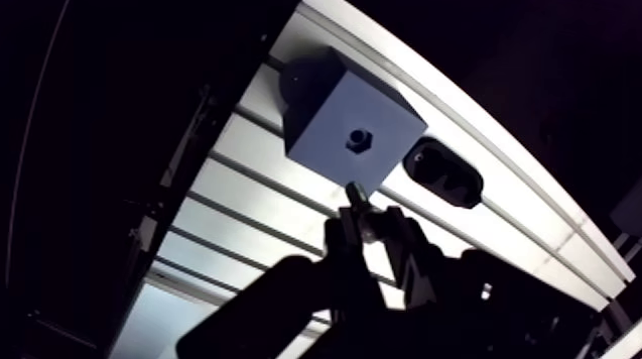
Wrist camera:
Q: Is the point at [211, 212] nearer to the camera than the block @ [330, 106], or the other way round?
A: The block @ [330, 106].
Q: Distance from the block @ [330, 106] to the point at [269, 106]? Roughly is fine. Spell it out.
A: Eighty-five millimetres.
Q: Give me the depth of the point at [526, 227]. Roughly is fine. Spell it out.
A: Four hundred forty-five millimetres.
